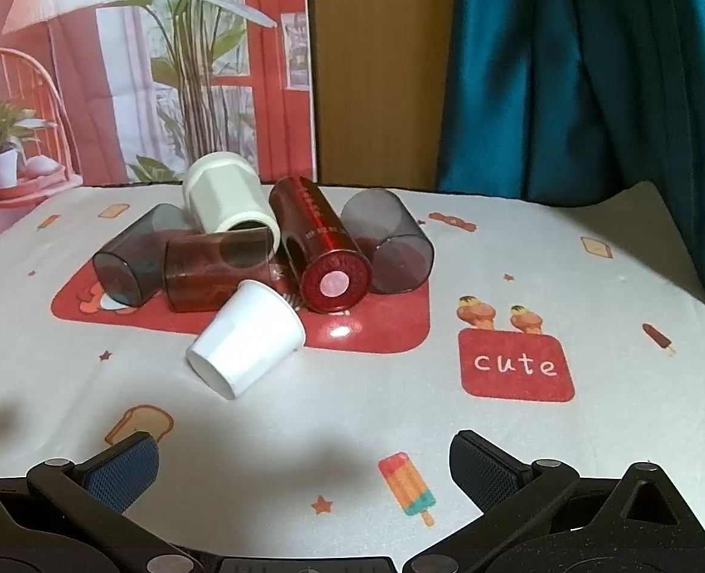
**Tell me the distance from the viewpoint to the dark red cup seen at (322,245). Give it in cm.**
That's 36.7 centimetres.

**Who is nearer to the camera, pixel (640,70) or the small white cup seen at (248,338)?**
That's the small white cup seen at (248,338).

**In three-dimensional space, how far apart are the teal curtain seen at (596,46) and the cream cup seen at (229,200)? Give it in cm.**
About 43.2 centimetres.

**Measured from the camera, is the teal curtain seen at (596,46) farther than pixel (602,106)? Answer yes or no.**
no

